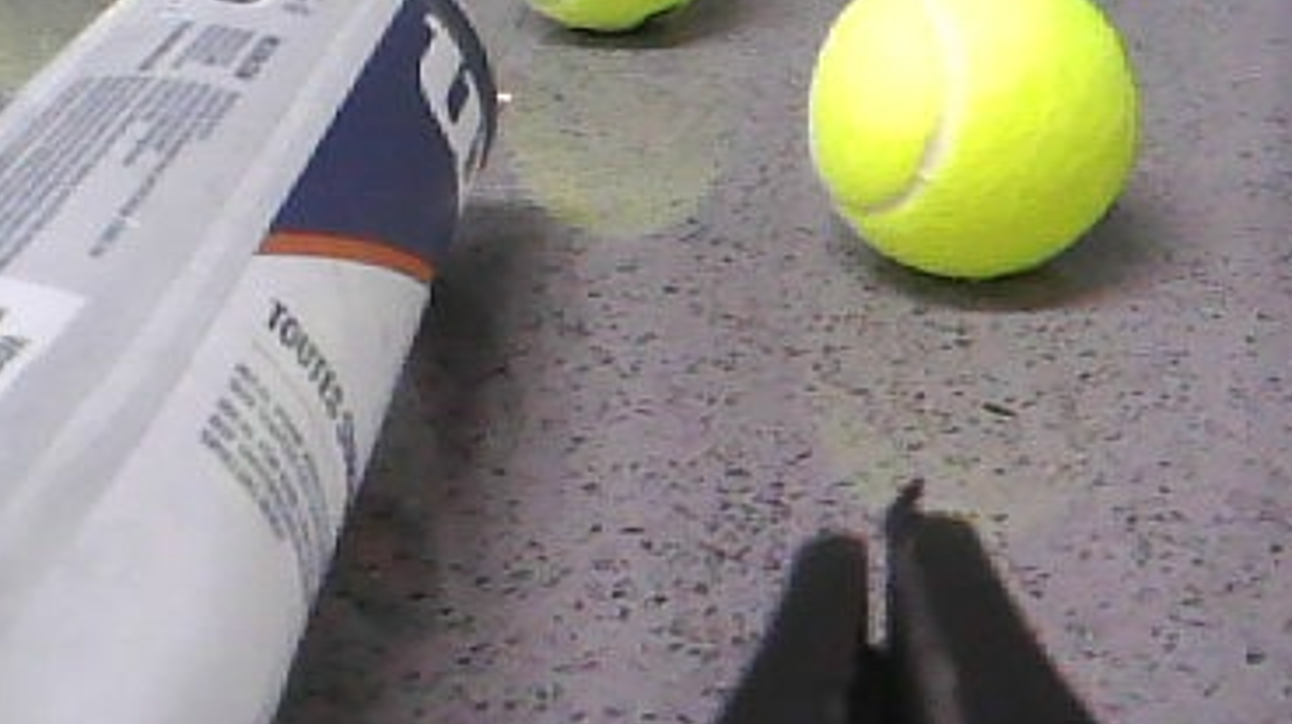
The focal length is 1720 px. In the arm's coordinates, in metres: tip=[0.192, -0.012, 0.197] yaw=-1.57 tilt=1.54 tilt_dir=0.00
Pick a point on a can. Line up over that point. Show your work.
Can: at (82, 438)
Going straight down, the gripper lands: below the picture
Error right in the picture: about -0.086 m
Error up in the picture: about 0.064 m
Picture right, in the arm's axes = (cos(yaw), sin(yaw)) = (cos(-1.57), sin(-1.57)) = (0.001, -1.000)
Picture up, in the arm's axes = (-sin(yaw), cos(yaw)) = (1.000, 0.001)
Move = error right * picture right + error up * picture up = -0.086 * (0.001, -1.000) + 0.064 * (1.000, 0.001) = (0.064, 0.086) m
Goal = tip + move = (0.192, -0.012) + (0.064, 0.086) = (0.256, 0.074) m
Distance to move = sqrt(0.064^2 + 0.086^2) = 0.107 m
Lined up before moving (within 0.02 m)? 0.107 >= 0.02, so no
